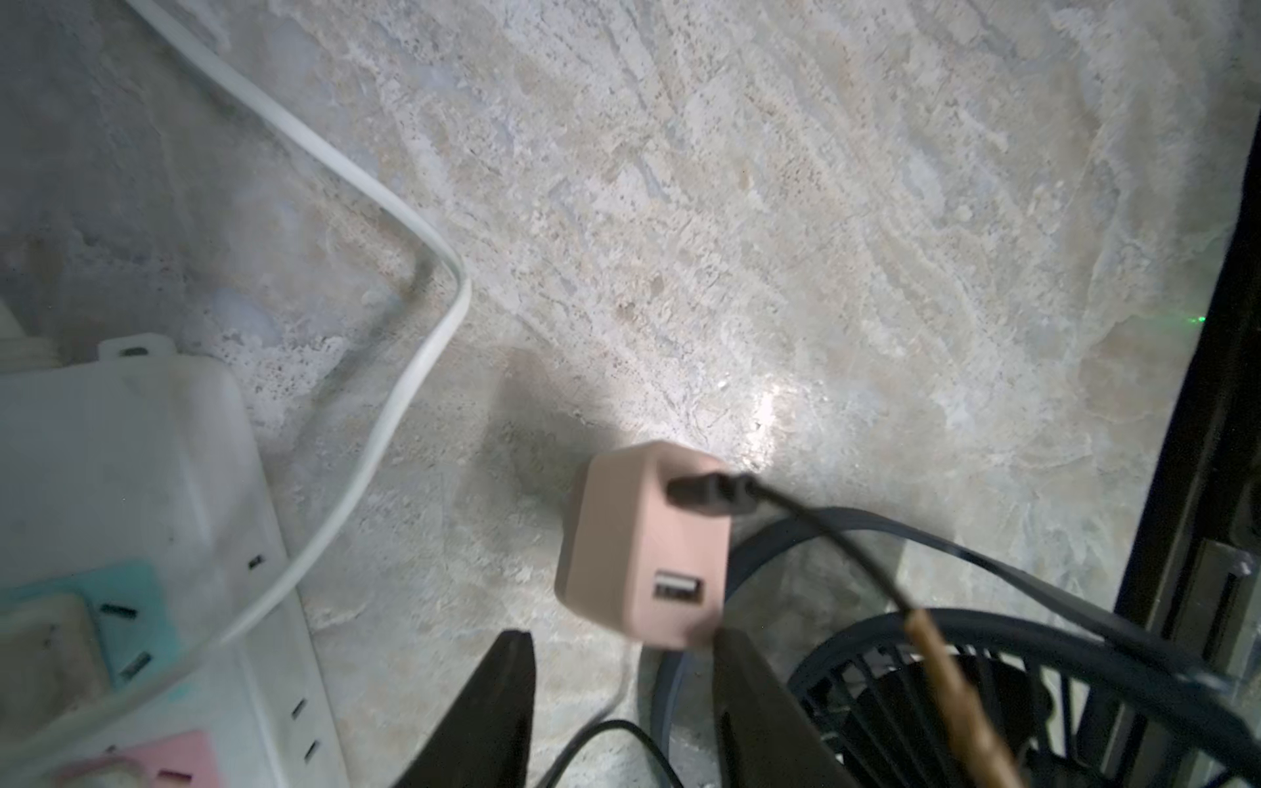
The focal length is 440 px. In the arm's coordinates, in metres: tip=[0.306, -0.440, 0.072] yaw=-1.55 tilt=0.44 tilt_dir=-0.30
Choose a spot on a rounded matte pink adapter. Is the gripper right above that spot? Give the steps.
Rounded matte pink adapter: at (635, 546)
Spot straight below the gripper: (598, 540)
Error right in the picture ≈ 0.002 m
Error up in the picture ≈ 0.020 m
Picture right, in the arm's axes = (cos(yaw), sin(yaw)) = (cos(-1.55), sin(-1.55)) = (0.021, -1.000)
Picture up, in the arm's axes = (-sin(yaw), cos(yaw)) = (1.000, 0.021)
Move = error right * picture right + error up * picture up = 0.002 * (0.021, -1.000) + 0.020 * (1.000, 0.021) = (0.020, -0.002) m
New position = tip + move = (0.306, -0.440) + (0.020, -0.002) = (0.326, -0.442) m
Distance to move = sqrt(0.020^2 + (-0.002)^2) = 0.02010 m
Lined up (within 0.02 m)? 0.02010 >= 0.02, so no
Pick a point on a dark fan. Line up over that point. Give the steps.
Dark fan: at (881, 687)
Spot straight below the gripper: (598, 540)
Error right in the picture ≈ 0.077 m
Error up in the picture ≈ -0.030 m
Picture right, in the arm's axes = (cos(yaw), sin(yaw)) = (cos(-1.55), sin(-1.55)) = (0.021, -1.000)
Picture up, in the arm's axes = (-sin(yaw), cos(yaw)) = (1.000, 0.021)
Move = error right * picture right + error up * picture up = 0.077 * (0.021, -1.000) + (-0.030) * (1.000, 0.021) = (-0.028, -0.078) m
New position = tip + move = (0.306, -0.440) + (-0.028, -0.078) = (0.278, -0.518) m
Distance to move = sqrt((-0.028)^2 + (-0.078)^2) = 0.083 m
Lined up before moving (within 0.02 m)? 0.083 >= 0.02, so no
